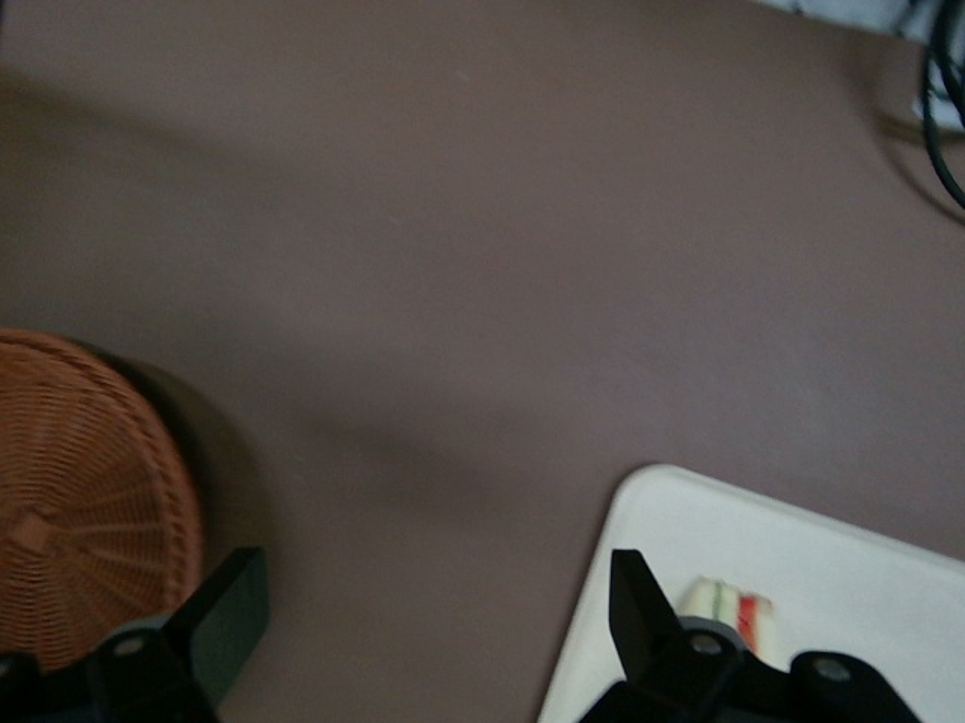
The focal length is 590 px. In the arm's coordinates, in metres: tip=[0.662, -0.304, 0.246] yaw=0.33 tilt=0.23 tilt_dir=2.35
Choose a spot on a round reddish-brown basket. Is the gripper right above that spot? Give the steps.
Round reddish-brown basket: pixel (98, 503)
Where the gripper would land: (504, 459)
Gap right in the picture ~ -0.290 m
Gap up in the picture ~ -0.031 m
Picture right, in the arm's axes = (cos(yaw), sin(yaw)) = (cos(0.33), sin(0.33)) = (0.946, 0.324)
Picture up, in the arm's axes = (-sin(yaw), cos(yaw)) = (-0.324, 0.946)
Move = gap right * picture right + gap up * picture up = -0.290 * (0.946, 0.324) + (-0.031) * (-0.324, 0.946) = (-0.264, -0.123) m
Goal = tip + move = (0.662, -0.304) + (-0.264, -0.123) = (0.398, -0.427) m
Length of the move = sqrt((-0.264)**2 + (-0.123)**2) = 0.291 m
Lined up (within 0.02 m)? 0.291 >= 0.02, so no
